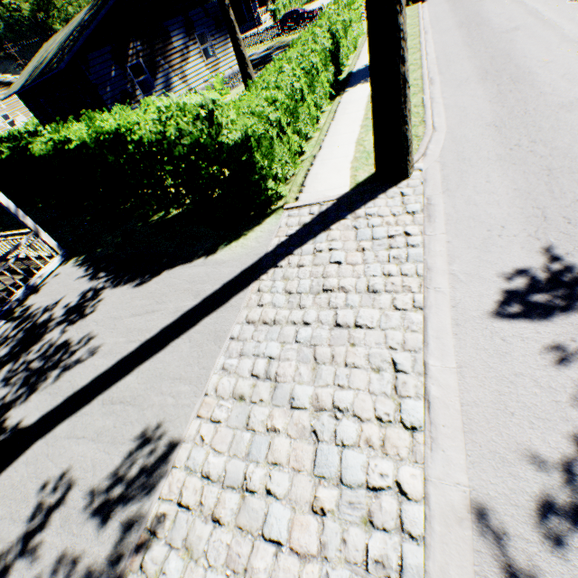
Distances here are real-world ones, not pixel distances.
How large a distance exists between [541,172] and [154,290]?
8.65 m

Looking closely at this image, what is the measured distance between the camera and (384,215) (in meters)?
6.22

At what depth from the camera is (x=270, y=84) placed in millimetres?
8781

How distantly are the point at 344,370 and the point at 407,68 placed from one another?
19.2 ft

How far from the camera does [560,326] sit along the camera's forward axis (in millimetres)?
3719

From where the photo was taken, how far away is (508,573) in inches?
98.8

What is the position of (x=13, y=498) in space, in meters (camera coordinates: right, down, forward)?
(-4.20, 3.21, 4.42)

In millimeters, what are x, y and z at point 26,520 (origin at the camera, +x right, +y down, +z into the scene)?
(-3748, 3310, 4129)

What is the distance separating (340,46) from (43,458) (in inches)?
725

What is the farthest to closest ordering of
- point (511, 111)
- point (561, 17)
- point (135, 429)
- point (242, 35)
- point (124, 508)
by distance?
point (242, 35), point (561, 17), point (511, 111), point (135, 429), point (124, 508)

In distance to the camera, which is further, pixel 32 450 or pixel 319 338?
pixel 32 450

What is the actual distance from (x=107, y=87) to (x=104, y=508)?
63.7ft

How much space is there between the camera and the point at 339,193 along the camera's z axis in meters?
7.23

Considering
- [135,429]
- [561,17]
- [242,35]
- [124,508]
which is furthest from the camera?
[242,35]

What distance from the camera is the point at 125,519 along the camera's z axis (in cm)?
375

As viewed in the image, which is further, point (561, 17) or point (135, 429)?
point (561, 17)

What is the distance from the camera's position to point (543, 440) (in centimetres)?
303

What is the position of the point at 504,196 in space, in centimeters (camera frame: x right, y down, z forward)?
(415, -178, 557)

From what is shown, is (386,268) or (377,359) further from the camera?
(386,268)

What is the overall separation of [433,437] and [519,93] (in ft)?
32.4

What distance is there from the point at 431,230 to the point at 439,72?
31.3 feet

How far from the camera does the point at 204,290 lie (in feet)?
21.1

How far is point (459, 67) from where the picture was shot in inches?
425
